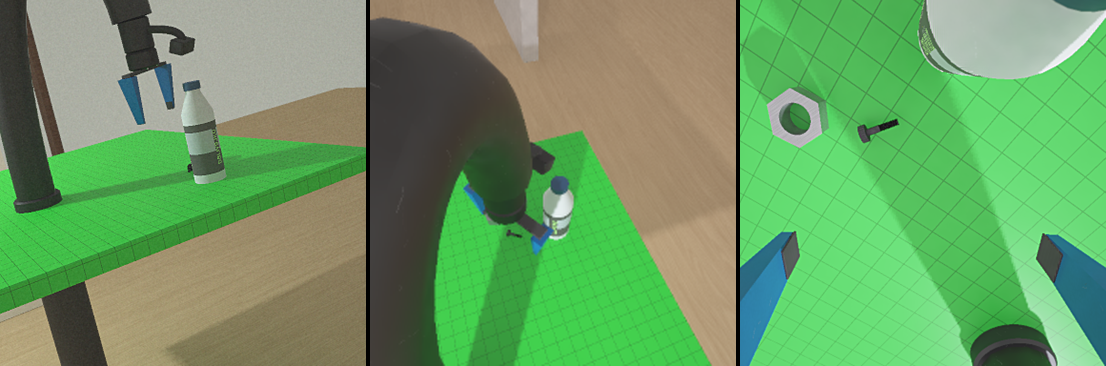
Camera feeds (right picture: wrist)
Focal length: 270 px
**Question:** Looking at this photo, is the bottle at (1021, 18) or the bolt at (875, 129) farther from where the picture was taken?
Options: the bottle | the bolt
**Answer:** the bolt

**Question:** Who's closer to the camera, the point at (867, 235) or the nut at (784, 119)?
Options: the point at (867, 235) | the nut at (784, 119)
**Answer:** the nut at (784, 119)

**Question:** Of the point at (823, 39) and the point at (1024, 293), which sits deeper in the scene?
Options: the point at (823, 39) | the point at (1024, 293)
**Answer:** the point at (1024, 293)

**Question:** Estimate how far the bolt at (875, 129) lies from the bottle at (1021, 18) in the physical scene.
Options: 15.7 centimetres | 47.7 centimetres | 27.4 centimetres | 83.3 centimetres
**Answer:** 15.7 centimetres

